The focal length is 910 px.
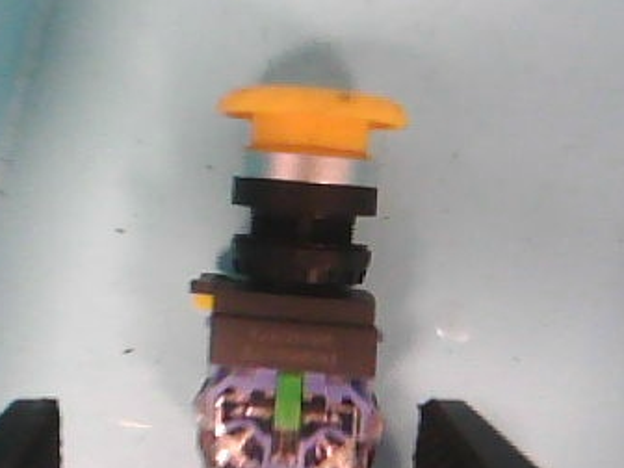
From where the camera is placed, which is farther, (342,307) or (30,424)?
(342,307)

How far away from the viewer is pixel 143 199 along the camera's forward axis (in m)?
0.213

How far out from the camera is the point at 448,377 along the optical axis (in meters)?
0.215

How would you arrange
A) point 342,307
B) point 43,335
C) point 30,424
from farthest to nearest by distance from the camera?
point 43,335 → point 342,307 → point 30,424

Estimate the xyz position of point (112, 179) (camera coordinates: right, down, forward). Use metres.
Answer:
(-0.047, -0.013, 0.212)

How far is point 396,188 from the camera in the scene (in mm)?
215

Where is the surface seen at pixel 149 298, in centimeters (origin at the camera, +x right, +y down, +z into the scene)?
(-3.8, 1.5, 21.3)

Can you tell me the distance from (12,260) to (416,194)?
0.096 metres

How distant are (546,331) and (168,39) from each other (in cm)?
11.1

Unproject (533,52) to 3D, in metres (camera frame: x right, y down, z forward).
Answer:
(0.050, -0.041, 0.215)

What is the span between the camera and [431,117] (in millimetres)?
215

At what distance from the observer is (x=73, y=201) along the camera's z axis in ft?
0.696

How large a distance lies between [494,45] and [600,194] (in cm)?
4.2

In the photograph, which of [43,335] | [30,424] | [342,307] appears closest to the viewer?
[30,424]

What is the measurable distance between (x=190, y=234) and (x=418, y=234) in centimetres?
5.3

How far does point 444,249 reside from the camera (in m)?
0.215

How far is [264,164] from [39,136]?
0.205ft

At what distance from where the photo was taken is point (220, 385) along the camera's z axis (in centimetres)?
18.2

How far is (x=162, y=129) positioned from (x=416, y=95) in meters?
0.060

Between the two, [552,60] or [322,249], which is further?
[552,60]

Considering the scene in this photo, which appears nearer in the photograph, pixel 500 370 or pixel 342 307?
pixel 342 307

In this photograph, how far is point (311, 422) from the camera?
0.181 m

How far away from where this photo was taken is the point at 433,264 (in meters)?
0.215
